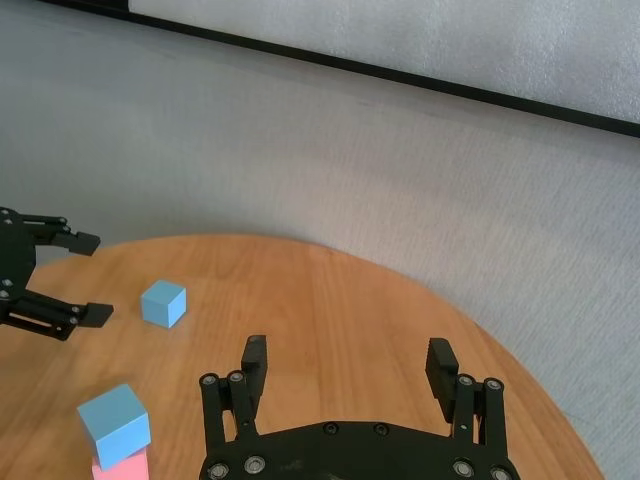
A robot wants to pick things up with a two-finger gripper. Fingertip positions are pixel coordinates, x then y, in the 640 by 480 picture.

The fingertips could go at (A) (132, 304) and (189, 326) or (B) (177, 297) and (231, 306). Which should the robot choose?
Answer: A

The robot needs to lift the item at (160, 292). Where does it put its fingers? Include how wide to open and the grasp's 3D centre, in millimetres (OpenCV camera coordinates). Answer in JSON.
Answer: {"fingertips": [[134, 308], [191, 318]], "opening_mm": 58, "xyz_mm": [-156, 71, 391]}

